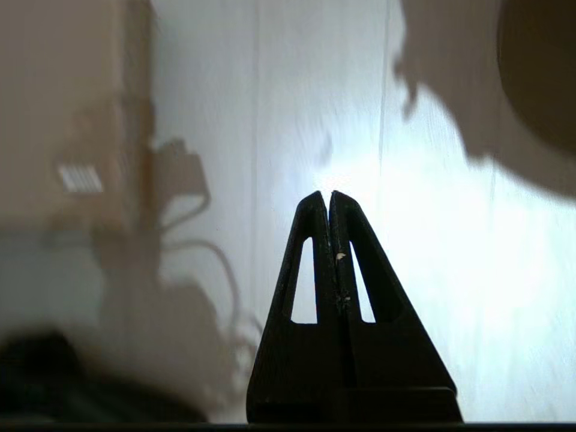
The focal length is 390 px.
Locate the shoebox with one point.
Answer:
(18,107)

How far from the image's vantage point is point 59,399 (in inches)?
17.11

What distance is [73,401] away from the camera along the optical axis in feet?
1.43

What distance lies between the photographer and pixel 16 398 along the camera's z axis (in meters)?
0.43

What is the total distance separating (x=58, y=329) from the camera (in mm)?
634
